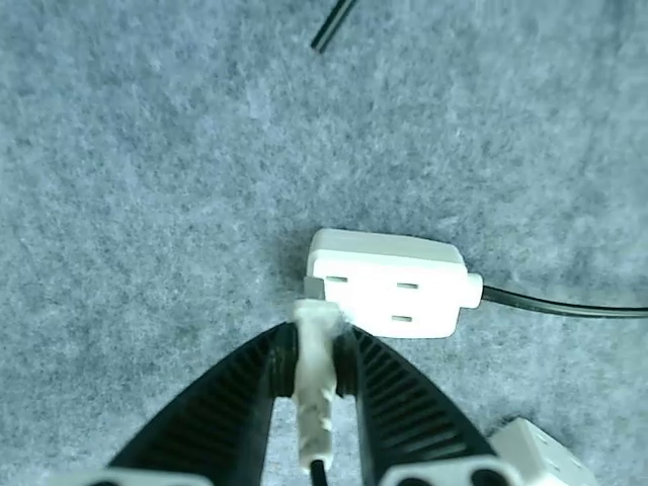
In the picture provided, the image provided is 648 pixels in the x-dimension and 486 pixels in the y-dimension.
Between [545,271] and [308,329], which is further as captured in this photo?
[545,271]

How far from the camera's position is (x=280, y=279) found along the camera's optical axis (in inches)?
6.34

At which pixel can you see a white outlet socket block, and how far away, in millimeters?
(389, 284), 140 millimeters

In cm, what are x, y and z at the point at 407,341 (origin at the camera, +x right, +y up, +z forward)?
(2.7, -3.7, 17.2)

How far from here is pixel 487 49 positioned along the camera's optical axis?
133 millimetres

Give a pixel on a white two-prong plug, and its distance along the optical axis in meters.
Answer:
(314, 405), 0.119 meters

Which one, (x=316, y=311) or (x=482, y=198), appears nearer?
(x=316, y=311)

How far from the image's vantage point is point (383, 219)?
153 millimetres

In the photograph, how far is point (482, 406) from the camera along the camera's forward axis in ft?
0.60

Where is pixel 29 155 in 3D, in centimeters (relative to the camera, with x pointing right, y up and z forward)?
(-9.6, 2.8, 14.4)

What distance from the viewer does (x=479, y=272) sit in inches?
6.32

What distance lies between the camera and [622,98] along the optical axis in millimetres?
139

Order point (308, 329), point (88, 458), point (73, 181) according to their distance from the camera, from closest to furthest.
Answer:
point (308, 329) < point (73, 181) < point (88, 458)

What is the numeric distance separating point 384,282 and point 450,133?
2.00 inches

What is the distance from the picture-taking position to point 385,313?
0.14m

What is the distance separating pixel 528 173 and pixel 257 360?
0.10m

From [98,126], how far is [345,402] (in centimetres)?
13.3

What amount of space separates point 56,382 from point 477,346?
16.1 centimetres

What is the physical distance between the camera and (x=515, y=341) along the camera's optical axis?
0.17m
